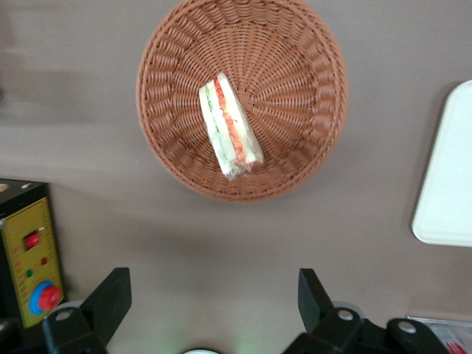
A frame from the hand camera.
Which way across the photo must the basket at (310,74) be dragged so that it reaches the sandwich? Select right or left.
1) right
2) left
2
Will the fingertips go beyond the sandwich if the gripper is pushed forward 0.1 m?
1) Yes
2) No
2
gripper needs to back off from the sandwich — up or down in the frame?
1) up
2) down
2
